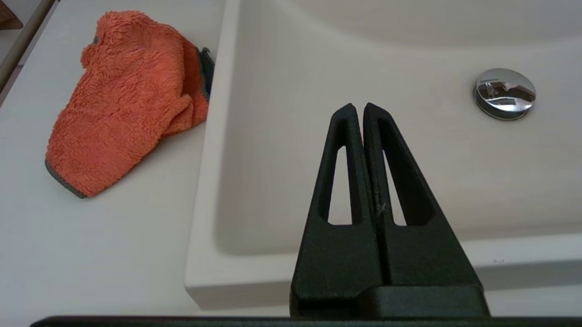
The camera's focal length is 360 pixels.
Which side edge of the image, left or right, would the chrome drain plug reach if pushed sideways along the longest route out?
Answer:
left
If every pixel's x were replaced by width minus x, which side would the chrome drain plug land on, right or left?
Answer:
left
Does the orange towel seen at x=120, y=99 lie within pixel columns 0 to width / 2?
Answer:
yes
